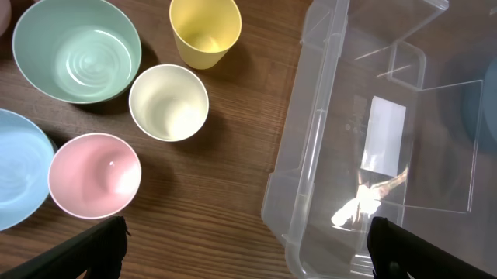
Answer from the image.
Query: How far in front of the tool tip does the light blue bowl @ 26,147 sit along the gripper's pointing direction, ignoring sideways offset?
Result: I'd say 7.0 in.
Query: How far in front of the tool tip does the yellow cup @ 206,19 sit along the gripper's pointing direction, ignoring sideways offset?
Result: I'd say 11.2 in.
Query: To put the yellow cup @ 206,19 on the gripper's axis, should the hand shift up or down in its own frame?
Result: For pointing at the yellow cup @ 206,19, the required vertical shift in the tool frame is up.
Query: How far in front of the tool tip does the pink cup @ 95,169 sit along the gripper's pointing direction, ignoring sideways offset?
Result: I'd say 7.0 in.
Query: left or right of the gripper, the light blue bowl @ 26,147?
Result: Left!
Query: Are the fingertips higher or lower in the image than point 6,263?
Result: The fingertips are higher in the image.
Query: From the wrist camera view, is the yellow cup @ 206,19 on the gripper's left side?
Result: yes
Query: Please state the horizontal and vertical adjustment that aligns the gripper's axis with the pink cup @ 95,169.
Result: To line the gripper up with the pink cup @ 95,169 in its own frame, it should move 7.1 in to the left and 3.5 in down.
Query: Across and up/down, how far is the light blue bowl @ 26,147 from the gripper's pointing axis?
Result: Move the gripper 9.9 in to the left and 2.4 in down.
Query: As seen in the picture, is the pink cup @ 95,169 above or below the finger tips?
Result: The pink cup @ 95,169 appears above the finger tips in the picture.
